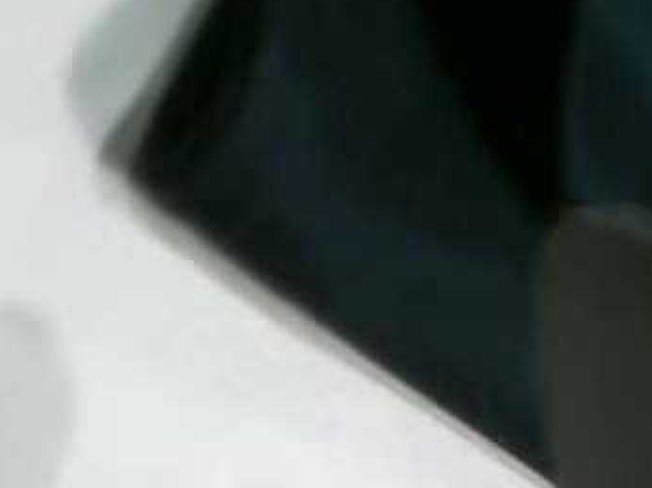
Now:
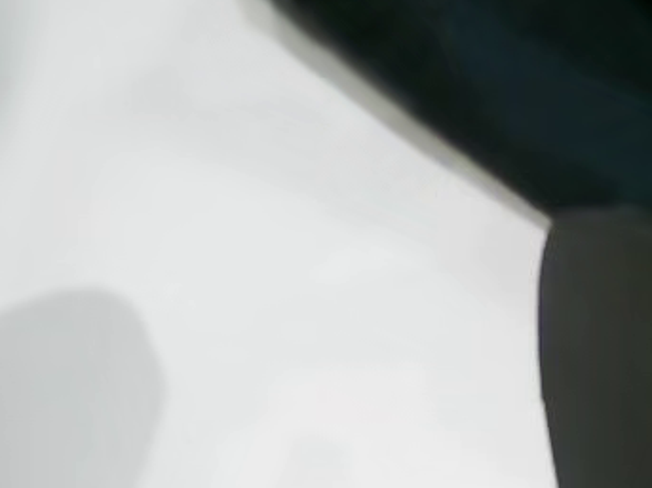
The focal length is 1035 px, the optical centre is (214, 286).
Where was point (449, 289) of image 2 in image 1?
[299, 459]
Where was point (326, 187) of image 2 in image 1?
[177, 358]
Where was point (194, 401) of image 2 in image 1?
out of view
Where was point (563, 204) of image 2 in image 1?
[417, 372]
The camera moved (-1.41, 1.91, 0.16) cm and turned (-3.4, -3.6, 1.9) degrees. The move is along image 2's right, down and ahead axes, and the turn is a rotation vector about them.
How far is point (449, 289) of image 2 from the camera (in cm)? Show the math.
Same point in image 1: (299, 459)
Lens distortion: small
Without the rotation = (299, 459) rotated by (3.4, 3.6, -1.9) degrees = (369, 393)
Shift in y = 393 - 289 = 104 px
Pixels from centre = 393 - 286 = 107 px
Depth = (focal length * move down - pixels from centre * move ahead) / shift = (1035 * 1.91 - 107 * 0.16) / 104 = (1976.85 - 17.12) / 104 = 1959.73 / 104 = 18.8 cm
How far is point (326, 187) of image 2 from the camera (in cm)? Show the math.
Same point in image 1: (177, 358)
Lens distortion: small
Without the rotation = (177, 358) rotated by (3.4, 3.6, -1.9) degrees = (243, 297)
Shift in y = 297 - 187 = 110 px
Pixels from centre = 297 - 286 = 11 px
Depth = (focal length * move down - pixels from centre * move ahead) / shift = (1035 * 1.91 - 11 * 0.16) / 110 = (1976.85 - 1.76) / 110 = 1975.09 / 110 = 18.0 cm
